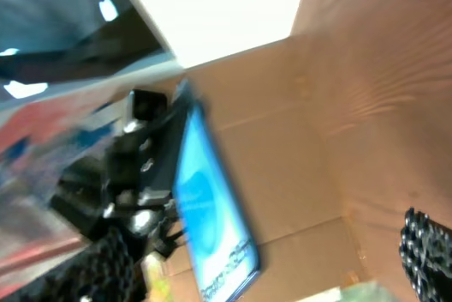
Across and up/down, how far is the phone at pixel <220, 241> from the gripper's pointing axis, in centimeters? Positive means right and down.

(-1.9, 3.8)

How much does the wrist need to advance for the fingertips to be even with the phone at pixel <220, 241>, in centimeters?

4.4

